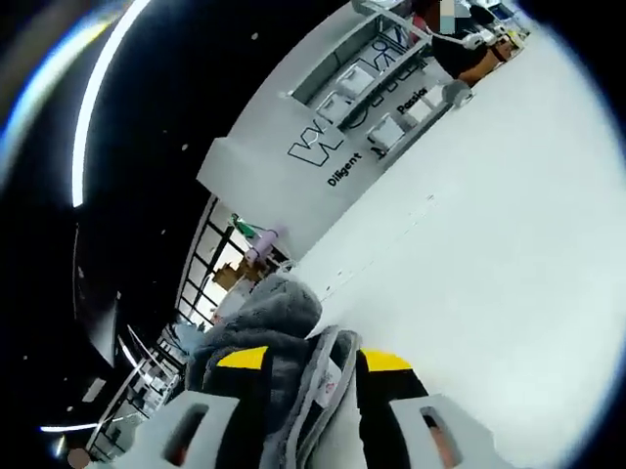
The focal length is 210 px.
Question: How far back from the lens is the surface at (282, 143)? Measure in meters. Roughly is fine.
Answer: 2.32 m

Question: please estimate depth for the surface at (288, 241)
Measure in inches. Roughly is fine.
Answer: 109 in

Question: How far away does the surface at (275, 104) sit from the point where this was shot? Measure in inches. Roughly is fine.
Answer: 83 in

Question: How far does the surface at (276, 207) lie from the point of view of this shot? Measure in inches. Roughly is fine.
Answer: 103 in

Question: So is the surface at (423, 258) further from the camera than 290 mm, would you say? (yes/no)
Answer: No

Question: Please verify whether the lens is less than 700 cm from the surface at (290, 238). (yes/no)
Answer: Yes

